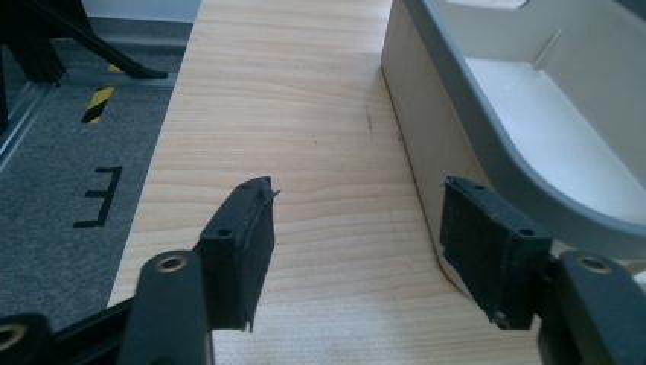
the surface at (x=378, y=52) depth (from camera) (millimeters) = 327
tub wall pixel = (x=427, y=137)
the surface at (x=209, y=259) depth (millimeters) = 71
